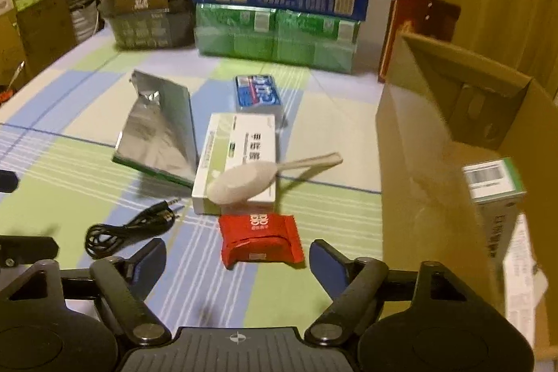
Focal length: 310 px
Given that the cardboard box located at 452,108 won't move, must the red packet go left or right to reach it?
right
To be placed on the red packet, does the cardboard box located at 452,108 have to go down or up in the frame?
down
Hey, can you tell me if the red packet is wider than 1.9 centimeters? Write 1 for yes and 0 for no.
1
